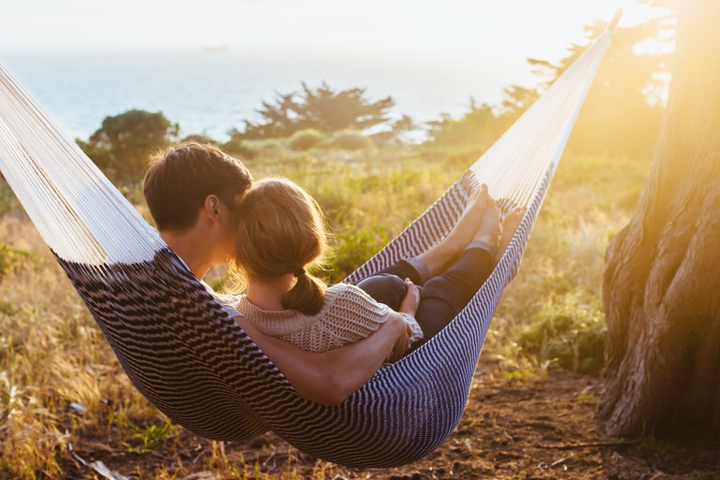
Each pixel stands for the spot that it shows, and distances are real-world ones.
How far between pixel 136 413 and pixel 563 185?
195 inches

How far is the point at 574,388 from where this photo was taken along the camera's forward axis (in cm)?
238

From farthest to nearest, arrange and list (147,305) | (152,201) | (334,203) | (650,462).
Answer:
1. (334,203)
2. (650,462)
3. (152,201)
4. (147,305)

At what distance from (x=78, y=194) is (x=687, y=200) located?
63.2 inches

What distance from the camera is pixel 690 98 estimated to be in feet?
6.04

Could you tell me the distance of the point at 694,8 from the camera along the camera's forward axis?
1805 millimetres

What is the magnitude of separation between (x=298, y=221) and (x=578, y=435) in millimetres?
1314

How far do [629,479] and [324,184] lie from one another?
143 inches

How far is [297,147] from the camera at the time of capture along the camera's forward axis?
15.0 m

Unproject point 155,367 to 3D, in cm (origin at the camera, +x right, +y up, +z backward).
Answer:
(-39, -24, -123)

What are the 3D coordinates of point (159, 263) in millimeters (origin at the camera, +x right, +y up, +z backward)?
(-327, -38, -1065)

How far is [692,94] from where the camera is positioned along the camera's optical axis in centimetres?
184

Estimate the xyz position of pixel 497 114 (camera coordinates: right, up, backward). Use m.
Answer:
(2.71, 2.46, -12.76)

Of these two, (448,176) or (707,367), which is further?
(448,176)

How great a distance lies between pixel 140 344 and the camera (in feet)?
3.90

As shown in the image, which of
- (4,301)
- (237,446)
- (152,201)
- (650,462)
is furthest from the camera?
(4,301)

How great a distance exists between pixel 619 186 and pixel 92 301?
548cm

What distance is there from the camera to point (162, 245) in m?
1.06

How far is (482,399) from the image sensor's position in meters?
2.36

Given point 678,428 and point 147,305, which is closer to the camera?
point 147,305

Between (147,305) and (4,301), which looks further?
(4,301)

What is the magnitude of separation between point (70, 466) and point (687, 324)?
6.20 ft

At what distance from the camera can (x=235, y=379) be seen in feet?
3.70
